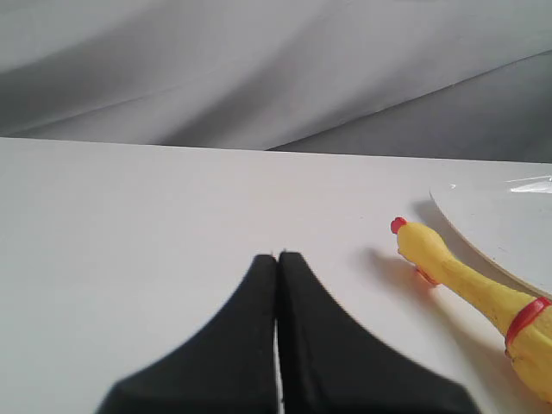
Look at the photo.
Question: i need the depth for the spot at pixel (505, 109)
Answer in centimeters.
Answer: 77.0 cm

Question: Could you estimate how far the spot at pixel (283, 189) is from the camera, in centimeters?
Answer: 55.8 cm

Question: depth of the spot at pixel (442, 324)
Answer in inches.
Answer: 14.3 in

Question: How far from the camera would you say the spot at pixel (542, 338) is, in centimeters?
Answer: 27.2 cm

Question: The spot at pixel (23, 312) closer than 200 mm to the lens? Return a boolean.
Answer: False

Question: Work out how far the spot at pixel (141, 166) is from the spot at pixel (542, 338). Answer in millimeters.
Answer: 503 mm

